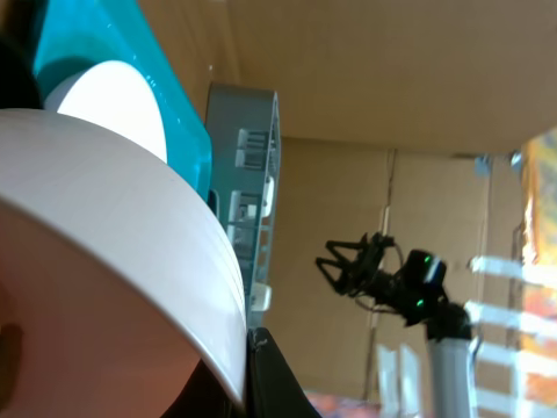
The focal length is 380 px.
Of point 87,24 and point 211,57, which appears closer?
point 87,24

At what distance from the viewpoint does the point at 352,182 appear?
1.31 m

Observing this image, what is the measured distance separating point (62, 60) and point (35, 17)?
0.03 m

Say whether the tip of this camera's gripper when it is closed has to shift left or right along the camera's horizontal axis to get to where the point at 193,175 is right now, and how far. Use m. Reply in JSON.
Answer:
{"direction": "left", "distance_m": 0.109}

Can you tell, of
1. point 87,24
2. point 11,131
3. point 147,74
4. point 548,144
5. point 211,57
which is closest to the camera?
point 11,131

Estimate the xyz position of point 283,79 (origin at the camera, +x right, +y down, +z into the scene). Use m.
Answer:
(0.010, -0.305, 0.893)

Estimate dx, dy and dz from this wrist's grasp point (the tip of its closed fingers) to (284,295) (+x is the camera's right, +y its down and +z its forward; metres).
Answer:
(0.028, 0.248, 1.143)

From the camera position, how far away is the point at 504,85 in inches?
33.79

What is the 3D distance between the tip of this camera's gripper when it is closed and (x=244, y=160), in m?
0.50

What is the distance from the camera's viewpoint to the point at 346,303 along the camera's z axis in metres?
1.25

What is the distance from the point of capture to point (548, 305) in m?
1.26

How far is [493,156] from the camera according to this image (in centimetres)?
131.9

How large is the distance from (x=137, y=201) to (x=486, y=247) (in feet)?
4.61

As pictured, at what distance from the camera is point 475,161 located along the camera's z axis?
1318mm

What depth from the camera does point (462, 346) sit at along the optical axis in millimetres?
675

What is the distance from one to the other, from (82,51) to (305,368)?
118.6 cm

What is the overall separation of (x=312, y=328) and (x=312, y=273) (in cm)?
17.4

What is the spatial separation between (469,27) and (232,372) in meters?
0.77

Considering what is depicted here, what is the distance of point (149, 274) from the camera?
6.2cm

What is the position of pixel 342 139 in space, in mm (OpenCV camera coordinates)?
(212, -231, 1287)

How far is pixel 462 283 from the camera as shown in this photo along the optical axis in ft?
4.16

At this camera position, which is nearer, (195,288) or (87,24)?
(195,288)

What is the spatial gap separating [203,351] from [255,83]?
0.92 meters

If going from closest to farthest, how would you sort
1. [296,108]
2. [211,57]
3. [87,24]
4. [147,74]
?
[87,24] < [147,74] < [211,57] < [296,108]

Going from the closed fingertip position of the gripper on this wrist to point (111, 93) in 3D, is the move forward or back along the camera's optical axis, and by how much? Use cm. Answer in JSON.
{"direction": "forward", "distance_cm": 13.4}

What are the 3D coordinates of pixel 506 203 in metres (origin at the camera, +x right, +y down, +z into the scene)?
(0.743, -0.017, 1.302)
